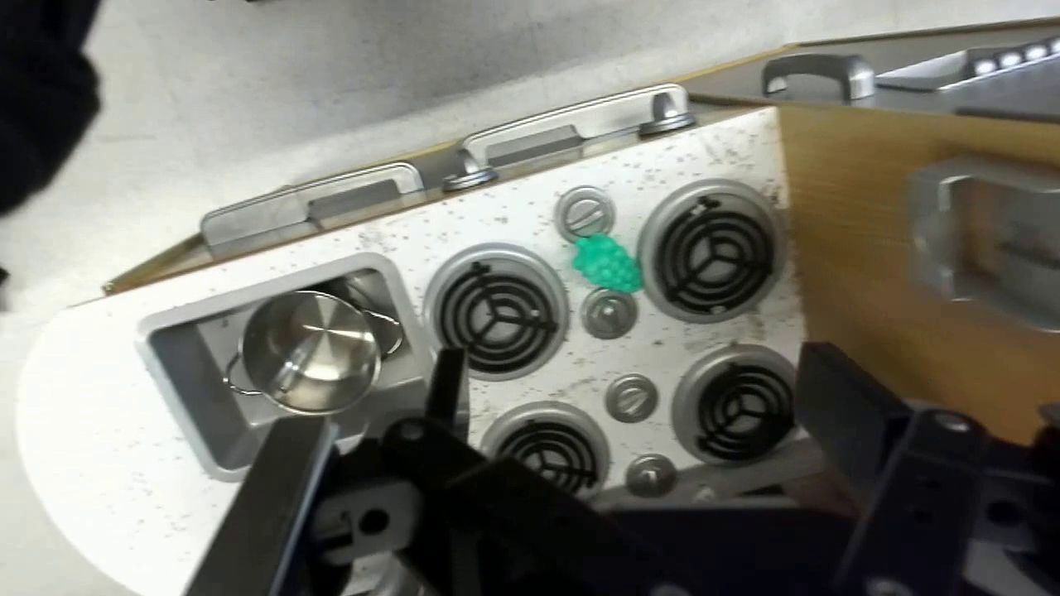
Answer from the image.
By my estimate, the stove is 57.7 centimeters from the camera.
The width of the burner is 12.6 centimeters.
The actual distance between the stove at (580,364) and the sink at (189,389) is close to 36.7 centimeters.
